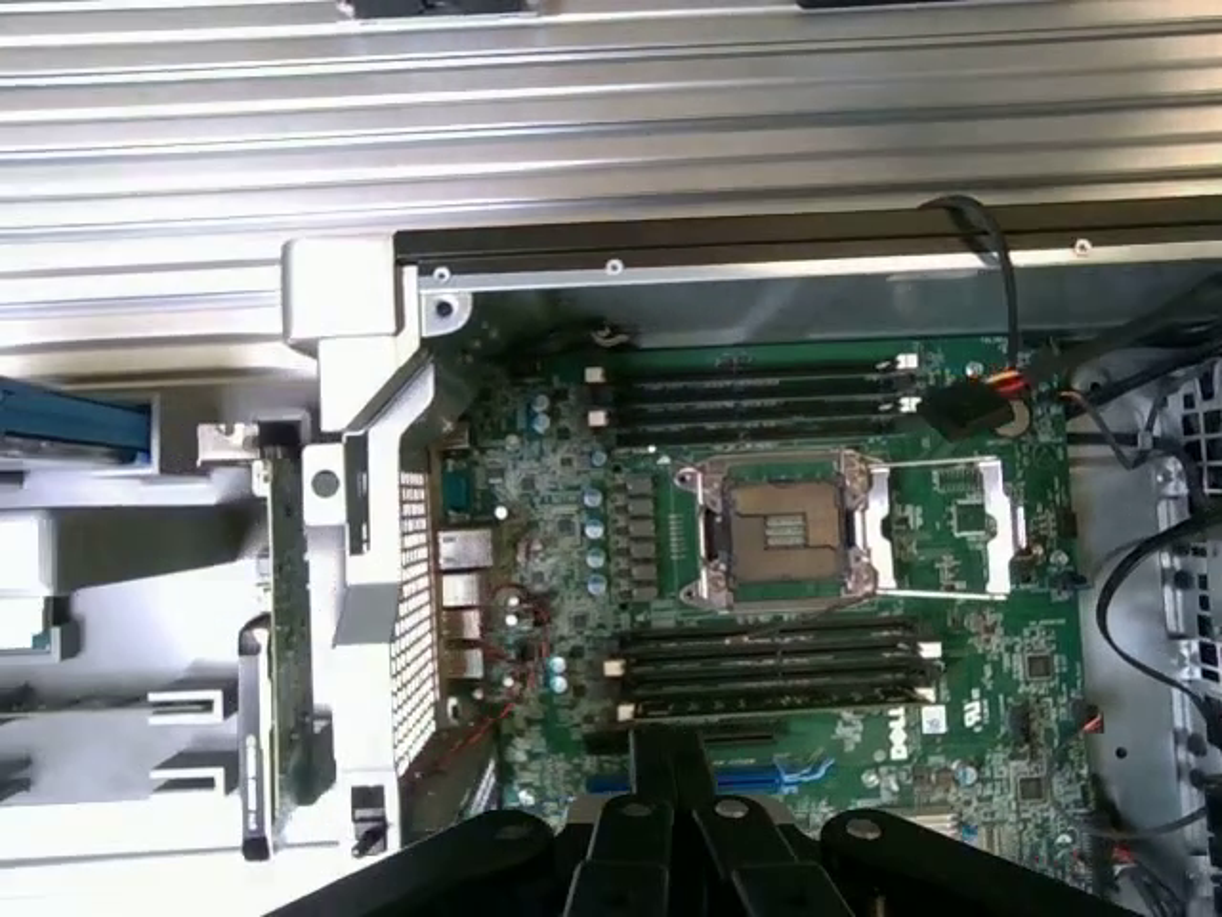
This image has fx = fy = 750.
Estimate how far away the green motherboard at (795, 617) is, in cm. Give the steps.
Physical size ≈ 29.3 cm
Edges: (468, 629), (1077, 608)
Size in the image = √((1077 − 468)² + (629 − 608)²) = 609 px
Distance = focal length × physical size ÷ size in the image = 750 × 29.3 ÷ 609 = 36.1 cm
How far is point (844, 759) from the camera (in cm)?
35.8
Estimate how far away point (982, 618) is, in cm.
36.1
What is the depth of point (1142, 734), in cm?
37.2
